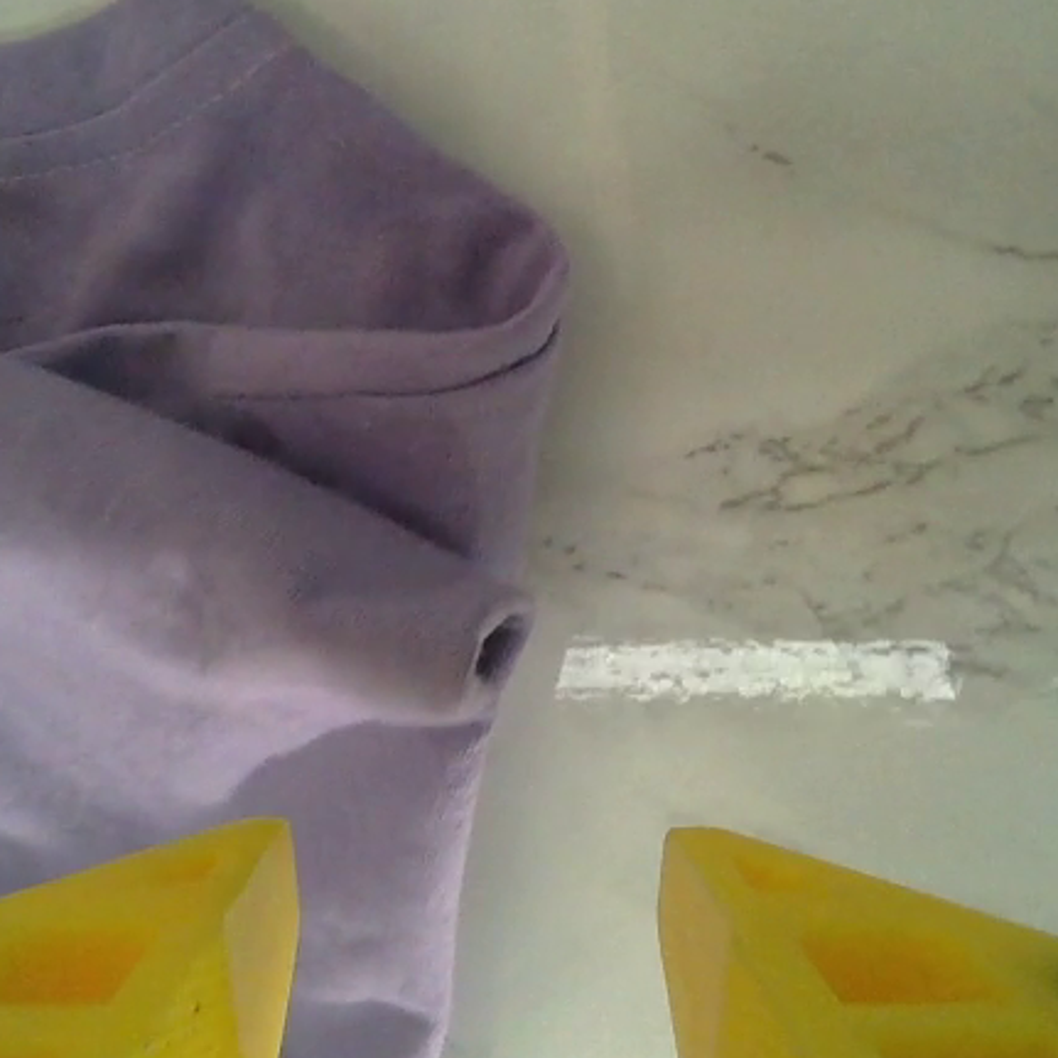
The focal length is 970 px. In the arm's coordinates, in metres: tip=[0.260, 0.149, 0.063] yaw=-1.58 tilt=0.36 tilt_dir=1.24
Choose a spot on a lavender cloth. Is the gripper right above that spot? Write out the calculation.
Lavender cloth: at (121, 369)
Spot straight below the gripper: (603, 641)
Offset right in the picture ≈ -0.069 m
Offset up in the picture ≈ 0.038 m
Picture right, in the arm's axes = (cos(yaw), sin(yaw)) = (cos(-1.58), sin(-1.58)) = (-0.009, -1.000)
Picture up, in the arm's axes = (-sin(yaw), cos(yaw)) = (1.000, -0.009)
Move = offset right × picture right + offset up × picture up = -0.069 × (-0.009, -1.000) + 0.038 × (1.000, -0.009) = (0.039, 0.069) m
Goal = tip + move = (0.260, 0.149) + (0.039, 0.069) = (0.299, 0.218) m
Distance to move = √(0.039² + 0.069²) = 0.079 m
Lined up (within 0.02 m)? 0.079 ≥ 0.02, so no
